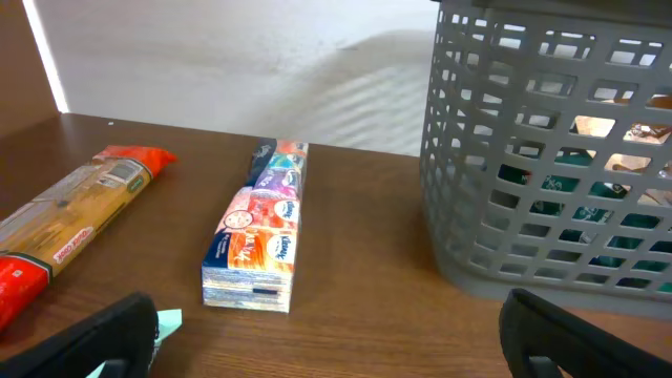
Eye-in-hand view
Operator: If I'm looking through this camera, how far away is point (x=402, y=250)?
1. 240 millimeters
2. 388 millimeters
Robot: 2
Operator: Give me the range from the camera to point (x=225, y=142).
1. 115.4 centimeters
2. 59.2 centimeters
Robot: 2
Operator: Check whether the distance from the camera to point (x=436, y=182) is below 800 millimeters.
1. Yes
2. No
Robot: 1
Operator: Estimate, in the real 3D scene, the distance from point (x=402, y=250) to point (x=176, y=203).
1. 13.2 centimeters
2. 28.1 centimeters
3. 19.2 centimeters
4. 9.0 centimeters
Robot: 2
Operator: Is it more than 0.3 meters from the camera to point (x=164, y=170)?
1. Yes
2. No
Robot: 1
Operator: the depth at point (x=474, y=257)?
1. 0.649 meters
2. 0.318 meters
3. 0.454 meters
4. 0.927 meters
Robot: 2
